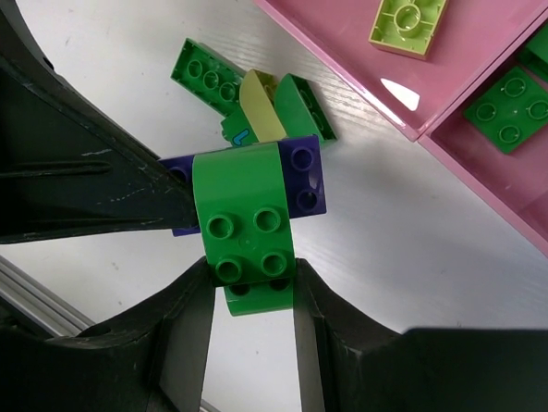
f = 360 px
**Question:** Relative to where the hand is now, is the pink bin at (352,24) left or right?
**Answer:** Right.

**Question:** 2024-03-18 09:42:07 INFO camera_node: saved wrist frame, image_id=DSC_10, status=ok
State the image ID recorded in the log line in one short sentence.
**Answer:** The recorded image ID is DSC_10.

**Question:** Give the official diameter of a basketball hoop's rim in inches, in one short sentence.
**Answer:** A basketball hoop's rim is 18 inches in diameter.

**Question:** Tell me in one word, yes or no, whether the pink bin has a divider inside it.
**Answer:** Yes

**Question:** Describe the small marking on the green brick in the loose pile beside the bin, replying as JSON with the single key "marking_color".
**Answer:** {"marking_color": "blue"}

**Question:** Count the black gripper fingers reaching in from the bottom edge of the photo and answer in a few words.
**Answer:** Two black fingers

**Question:** The gripper needs to line up with the spot at (305,171); what side-to-side move does that take in cm?
**Answer:** 2.0 cm right.

